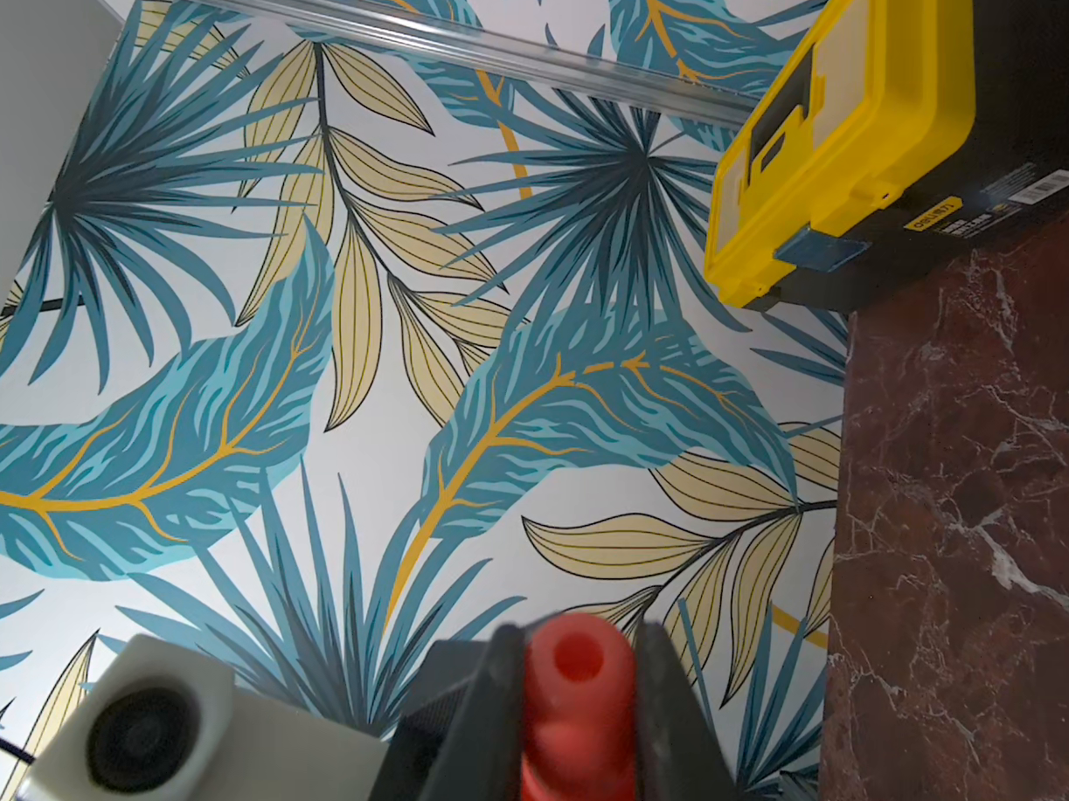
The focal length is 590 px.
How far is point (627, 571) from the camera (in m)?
0.676
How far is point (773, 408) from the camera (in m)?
0.735
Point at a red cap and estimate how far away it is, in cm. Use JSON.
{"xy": [580, 659], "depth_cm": 8.4}
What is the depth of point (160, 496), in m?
0.620
